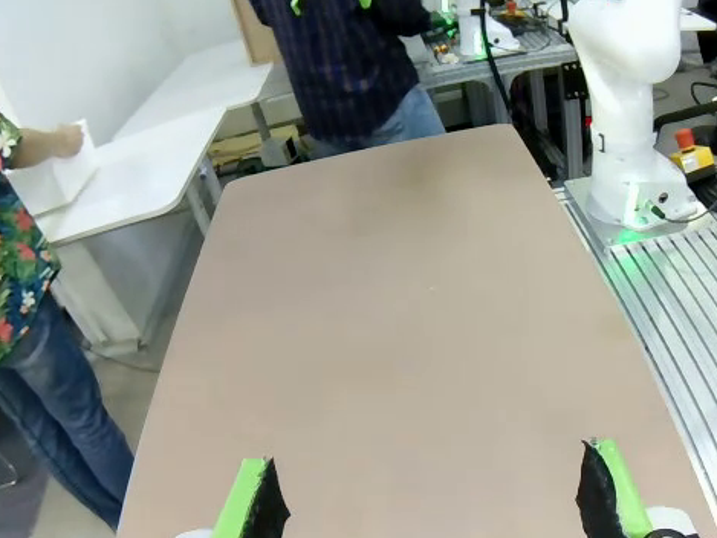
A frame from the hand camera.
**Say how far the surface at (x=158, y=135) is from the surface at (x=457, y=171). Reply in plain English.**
In the real scene, the surface at (x=158, y=135) and the surface at (x=457, y=171) are separated by 1.1m, point to point.

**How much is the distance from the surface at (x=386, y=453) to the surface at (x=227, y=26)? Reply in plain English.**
In the real scene, the surface at (x=386, y=453) and the surface at (x=227, y=26) are separated by 3.3m, point to point.

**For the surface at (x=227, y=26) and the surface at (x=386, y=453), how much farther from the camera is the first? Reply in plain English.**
The surface at (x=227, y=26) sits deeper in the scene than the surface at (x=386, y=453), by 2.7m.

